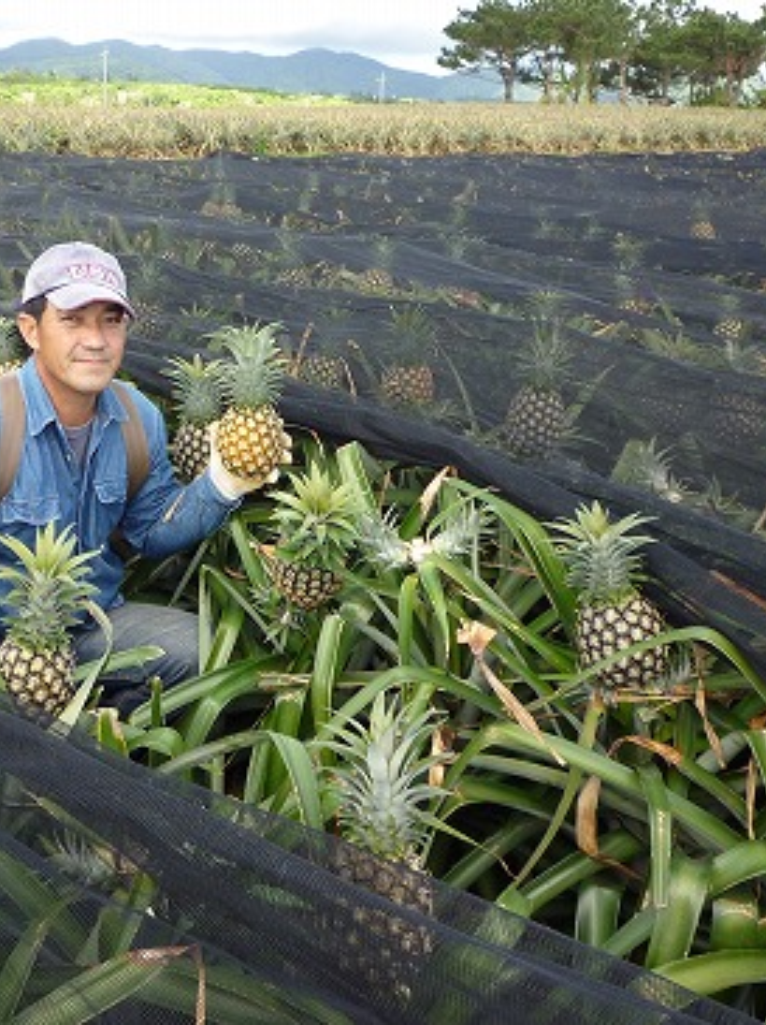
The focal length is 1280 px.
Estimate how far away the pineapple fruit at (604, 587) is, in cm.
181.0
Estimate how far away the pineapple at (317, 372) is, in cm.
284.3
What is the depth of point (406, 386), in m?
2.67
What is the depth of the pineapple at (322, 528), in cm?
214.6
